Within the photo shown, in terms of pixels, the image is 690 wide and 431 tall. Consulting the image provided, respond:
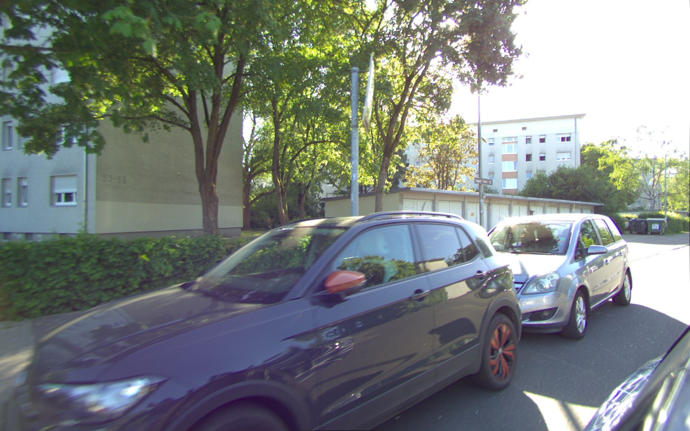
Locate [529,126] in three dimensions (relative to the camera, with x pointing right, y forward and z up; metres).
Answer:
(29.02, 54.77, 12.52)

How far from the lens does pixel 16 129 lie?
9.95 meters

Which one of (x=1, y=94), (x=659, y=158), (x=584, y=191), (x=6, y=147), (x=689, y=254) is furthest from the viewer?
(x=659, y=158)

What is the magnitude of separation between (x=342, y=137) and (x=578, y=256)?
1158 centimetres

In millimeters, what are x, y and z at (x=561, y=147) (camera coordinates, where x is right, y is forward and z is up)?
(33064, 53273, 9259)

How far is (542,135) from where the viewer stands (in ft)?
178

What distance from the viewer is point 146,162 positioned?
17.6 m

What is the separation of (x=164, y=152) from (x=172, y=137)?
1.02 meters

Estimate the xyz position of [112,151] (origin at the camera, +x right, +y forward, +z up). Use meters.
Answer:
(-10.14, 15.87, 2.58)

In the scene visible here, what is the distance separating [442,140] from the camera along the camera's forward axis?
44.9ft

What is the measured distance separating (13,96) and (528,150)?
2355 inches

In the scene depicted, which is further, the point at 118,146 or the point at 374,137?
the point at 118,146

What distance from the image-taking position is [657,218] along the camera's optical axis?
31526mm

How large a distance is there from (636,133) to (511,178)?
1817 centimetres

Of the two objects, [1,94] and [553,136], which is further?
[553,136]

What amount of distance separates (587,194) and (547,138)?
20806mm

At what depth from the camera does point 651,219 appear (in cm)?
3195

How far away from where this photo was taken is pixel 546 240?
6902 mm

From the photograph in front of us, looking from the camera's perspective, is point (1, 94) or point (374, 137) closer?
point (1, 94)

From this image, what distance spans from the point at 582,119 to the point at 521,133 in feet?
26.9

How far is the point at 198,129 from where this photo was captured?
43.2 feet

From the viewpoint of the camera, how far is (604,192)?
34.6 metres

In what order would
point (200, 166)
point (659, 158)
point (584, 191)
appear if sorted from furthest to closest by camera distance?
point (659, 158)
point (584, 191)
point (200, 166)
